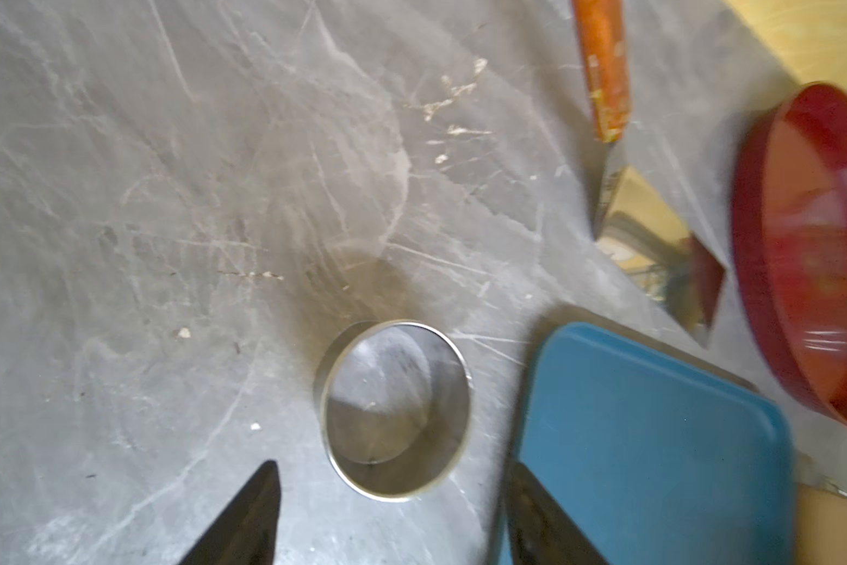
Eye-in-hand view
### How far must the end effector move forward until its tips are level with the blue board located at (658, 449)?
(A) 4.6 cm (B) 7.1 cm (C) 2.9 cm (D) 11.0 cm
D

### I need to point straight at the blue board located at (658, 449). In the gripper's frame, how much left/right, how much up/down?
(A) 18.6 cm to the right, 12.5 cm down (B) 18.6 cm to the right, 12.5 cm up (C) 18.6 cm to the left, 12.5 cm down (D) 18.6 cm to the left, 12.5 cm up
A

